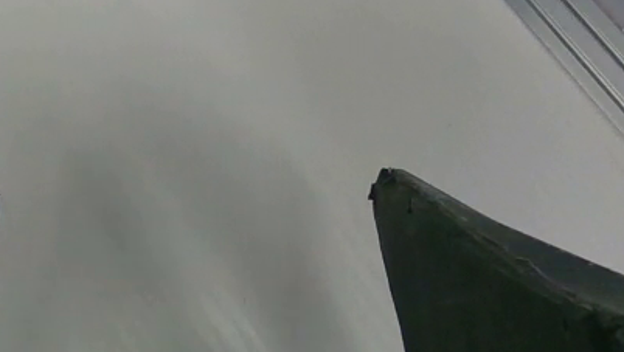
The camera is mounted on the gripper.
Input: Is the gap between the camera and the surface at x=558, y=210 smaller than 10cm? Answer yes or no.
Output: No
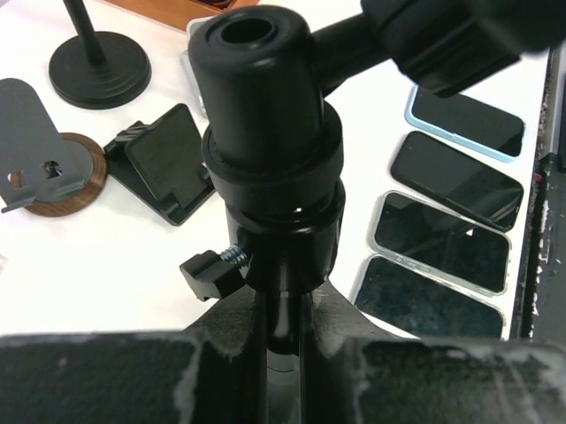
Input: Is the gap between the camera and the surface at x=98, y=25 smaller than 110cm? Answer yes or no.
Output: Yes
